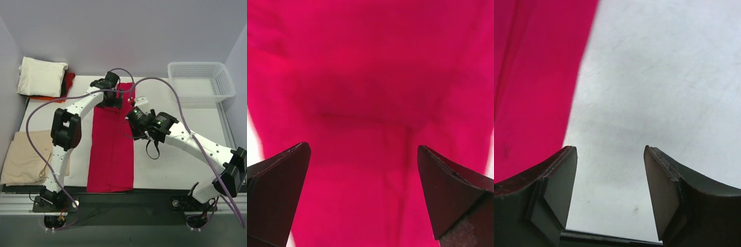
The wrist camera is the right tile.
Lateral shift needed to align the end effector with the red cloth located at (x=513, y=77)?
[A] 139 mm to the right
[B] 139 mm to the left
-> B
